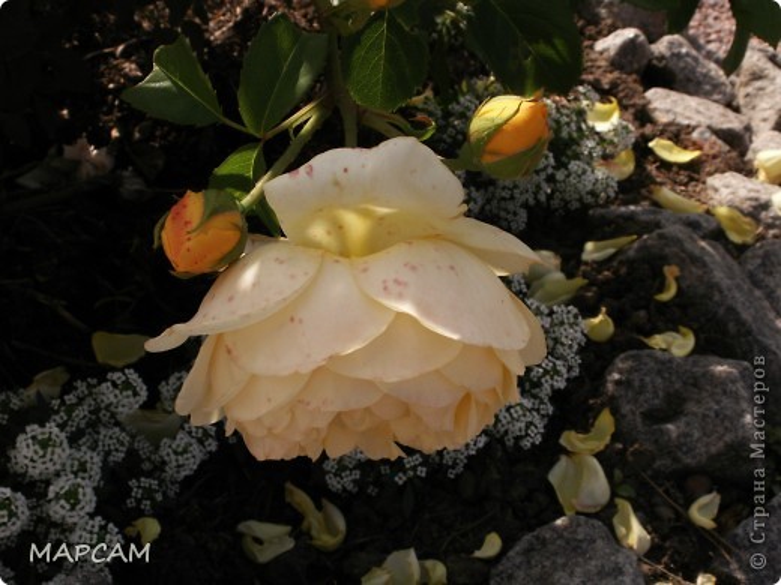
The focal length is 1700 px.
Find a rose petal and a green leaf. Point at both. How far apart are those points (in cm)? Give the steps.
Rose petal: at (365, 185), depth ≈ 39.4 cm
Green leaf: at (278, 72), depth ≈ 46.0 cm
Difference across the image ≈ 4.2 cm
Depth difference = 46.0 − 39.4 = 6.6 cm
Straight-line distance = √(difference across the image² + depth difference²) = √(4.2² + 6.6²) = 7.8 cm
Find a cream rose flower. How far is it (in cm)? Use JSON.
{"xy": [362, 315], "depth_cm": 38.4}
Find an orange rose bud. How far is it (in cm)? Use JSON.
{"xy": [203, 233], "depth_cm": 39.6}
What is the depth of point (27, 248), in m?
0.664
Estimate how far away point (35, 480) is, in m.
0.610
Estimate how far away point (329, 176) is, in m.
0.395
